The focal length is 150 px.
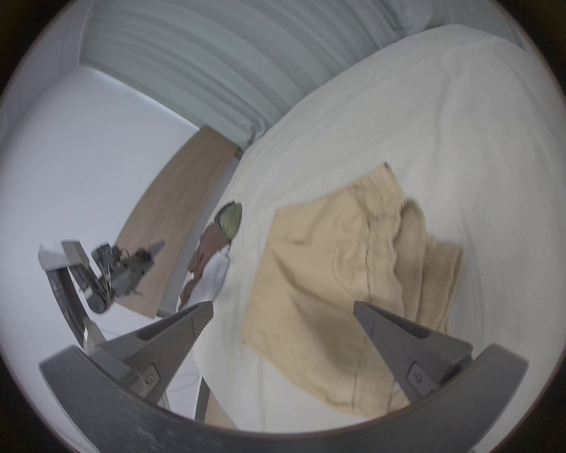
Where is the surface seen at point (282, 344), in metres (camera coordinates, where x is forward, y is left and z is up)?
(0.143, 0.000, -0.128)

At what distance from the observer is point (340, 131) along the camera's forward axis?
31.6cm

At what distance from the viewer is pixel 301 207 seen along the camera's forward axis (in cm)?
24.1

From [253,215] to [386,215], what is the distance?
1.255 ft

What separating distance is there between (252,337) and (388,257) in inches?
7.44

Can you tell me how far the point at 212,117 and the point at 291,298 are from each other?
1.488 m

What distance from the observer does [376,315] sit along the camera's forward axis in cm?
6.8

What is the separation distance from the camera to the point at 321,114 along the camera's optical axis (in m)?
0.466

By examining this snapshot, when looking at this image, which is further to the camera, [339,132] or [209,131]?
[209,131]

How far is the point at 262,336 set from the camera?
165mm

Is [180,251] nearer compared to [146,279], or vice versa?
[146,279]

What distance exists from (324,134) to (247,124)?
3.453 ft

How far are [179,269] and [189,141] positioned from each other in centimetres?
99.5

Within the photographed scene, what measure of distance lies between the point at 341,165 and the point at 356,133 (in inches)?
3.61

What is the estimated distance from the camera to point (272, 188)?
44.7cm

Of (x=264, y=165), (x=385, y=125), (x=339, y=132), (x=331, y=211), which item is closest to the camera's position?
(x=331, y=211)

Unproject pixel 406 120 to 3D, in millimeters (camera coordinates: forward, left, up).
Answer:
(180, -209, 179)

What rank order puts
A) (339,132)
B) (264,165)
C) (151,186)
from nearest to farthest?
(339,132) → (264,165) → (151,186)

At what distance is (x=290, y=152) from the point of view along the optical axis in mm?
493

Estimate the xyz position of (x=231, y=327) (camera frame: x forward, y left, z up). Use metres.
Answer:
(0.282, 0.109, -0.213)

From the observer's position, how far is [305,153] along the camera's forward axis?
0.396 meters

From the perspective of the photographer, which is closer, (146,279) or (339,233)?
(339,233)

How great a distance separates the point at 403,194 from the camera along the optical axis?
14.7 centimetres
